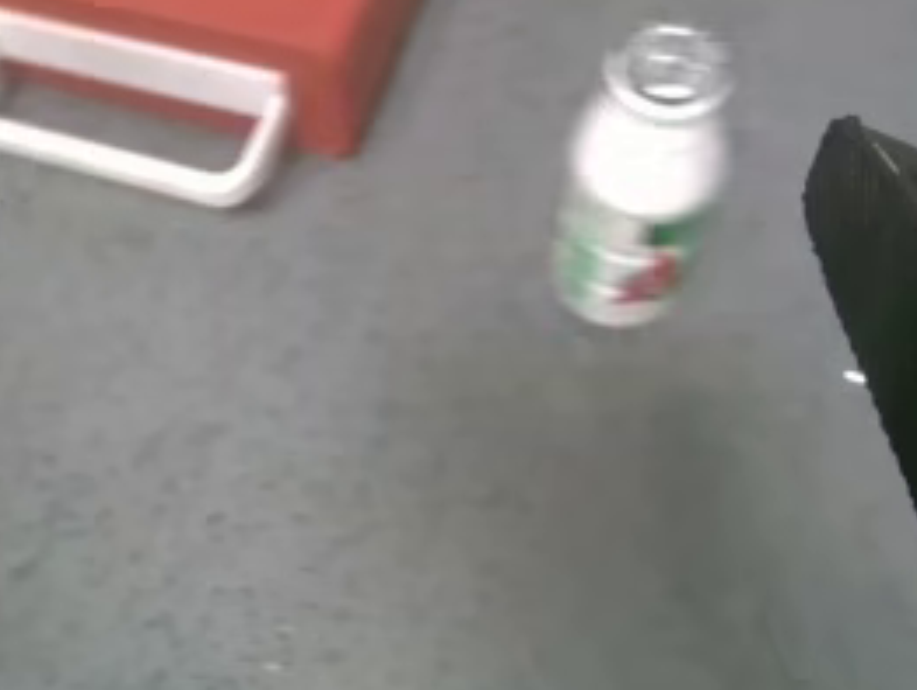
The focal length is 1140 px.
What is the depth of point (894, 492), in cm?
40.9
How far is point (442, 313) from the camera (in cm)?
46.3
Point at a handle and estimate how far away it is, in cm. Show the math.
Pixel: (12, 36)
Edge pixels: (98, 176), (132, 40)
Apparent span = √((132 − 98)² + (176 − 40)²) = 140 px
True span ≈ 6.1 cm
Distance = focal length × true span ÷ apparent span = 1140 × 6.1 ÷ 140 = 49.7 cm
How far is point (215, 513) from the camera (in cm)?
42.9
